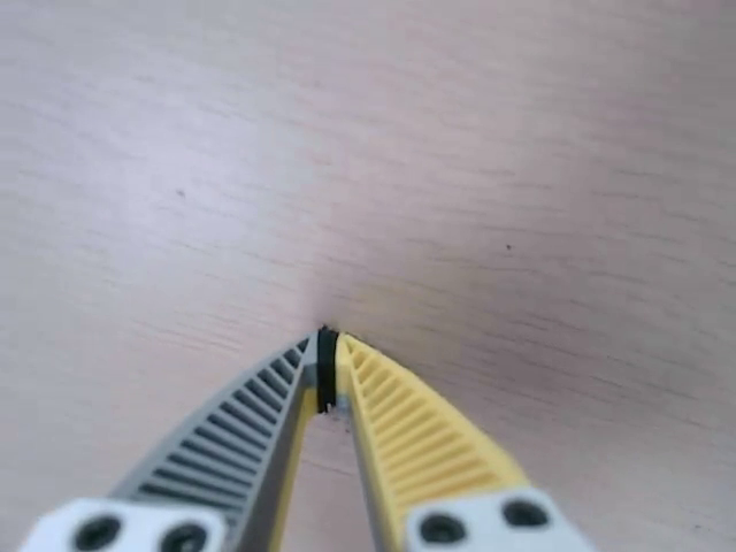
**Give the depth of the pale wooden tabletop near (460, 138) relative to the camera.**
0.113 m

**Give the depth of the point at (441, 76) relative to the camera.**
0.109 m

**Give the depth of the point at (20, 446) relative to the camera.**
0.160 m

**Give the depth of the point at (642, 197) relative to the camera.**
0.114 m

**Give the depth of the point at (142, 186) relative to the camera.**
0.125 m

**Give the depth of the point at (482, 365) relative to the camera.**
0.134 m

